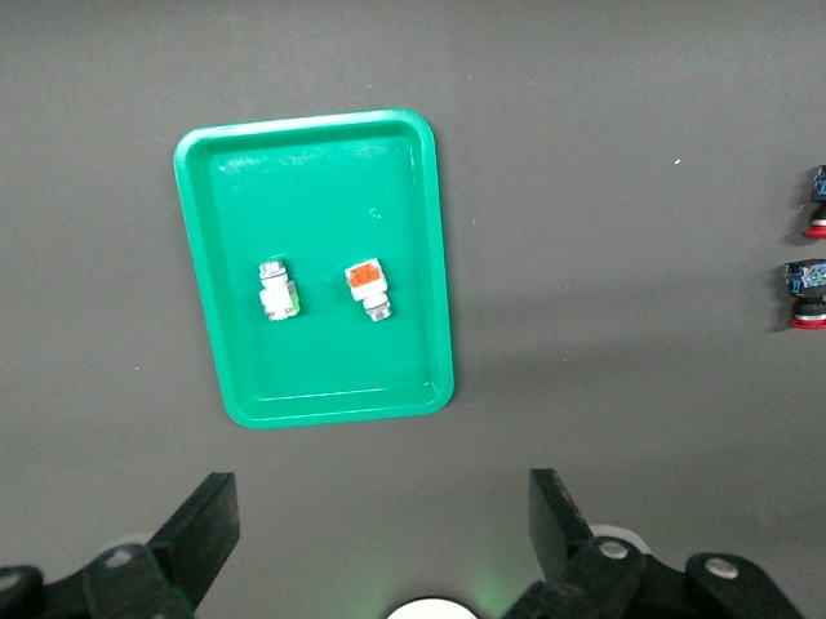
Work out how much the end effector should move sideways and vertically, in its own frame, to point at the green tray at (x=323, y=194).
Shift 91 millimeters to the left and 159 millimeters up.

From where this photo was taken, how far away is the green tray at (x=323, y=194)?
Estimated at 535 millimeters.

